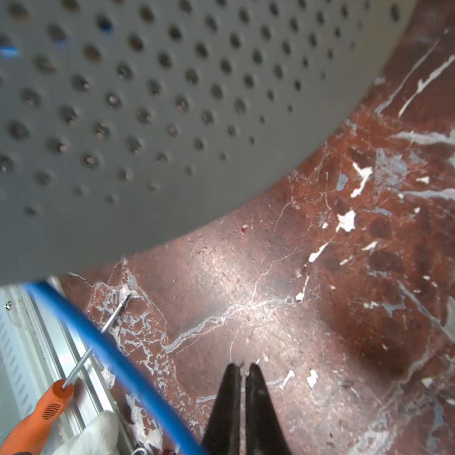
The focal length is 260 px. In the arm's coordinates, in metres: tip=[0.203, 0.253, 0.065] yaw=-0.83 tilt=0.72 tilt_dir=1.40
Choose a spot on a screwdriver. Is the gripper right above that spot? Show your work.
Screwdriver: pixel (27, 438)
Going straight down, the gripper lands at: (287, 330)
Gap right in the image ~ -0.220 m
Gap up in the image ~ -0.105 m
Image right, in the arm's axes = (cos(yaw), sin(yaw)) = (cos(-0.83), sin(-0.83)) = (0.675, -0.738)
Image up, in the arm's axes = (-sin(yaw), cos(yaw)) = (0.738, 0.675)
Move = gap right * image right + gap up * image up = -0.220 * (0.675, -0.738) + (-0.105) * (0.738, 0.675) = (-0.226, 0.091) m
Goal = tip + move = (0.203, 0.253) + (-0.226, 0.091) = (-0.023, 0.344) m
Length of the move = sqrt((-0.226)**2 + 0.091**2) = 0.244 m
Lined up (within 0.02 m)? 0.244 >= 0.02, so no
